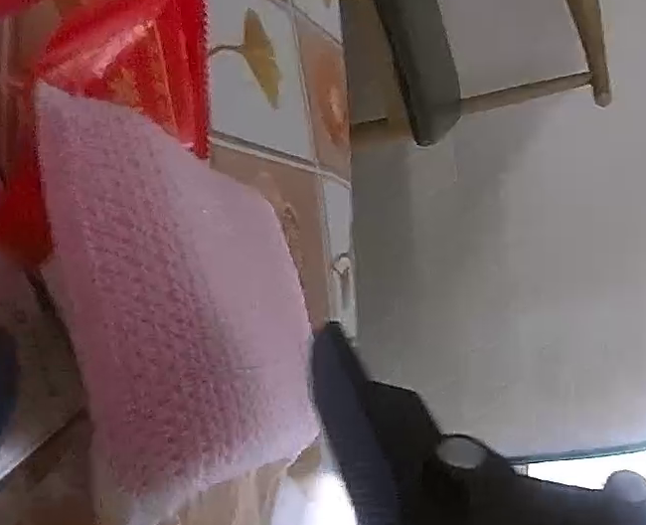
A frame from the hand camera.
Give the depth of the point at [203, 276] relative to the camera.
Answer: 5 in
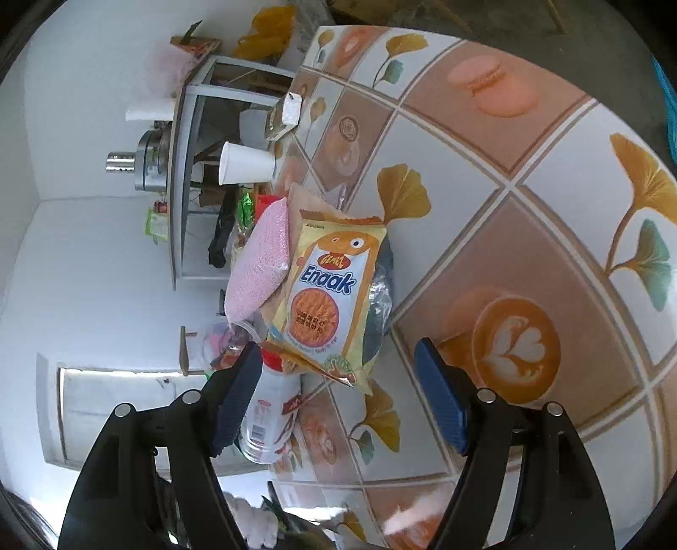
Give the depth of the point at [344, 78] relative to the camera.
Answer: 8 in
